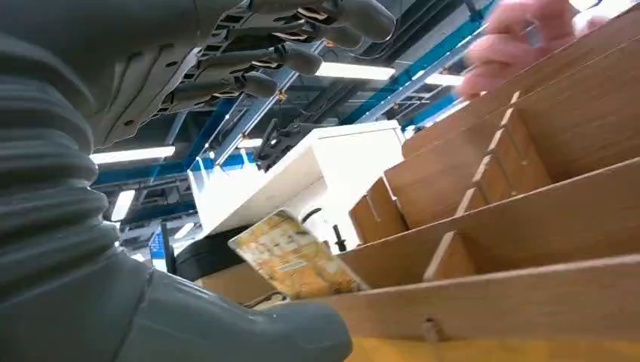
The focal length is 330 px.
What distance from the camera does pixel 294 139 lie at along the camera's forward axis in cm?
60.0

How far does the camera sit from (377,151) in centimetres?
54.5
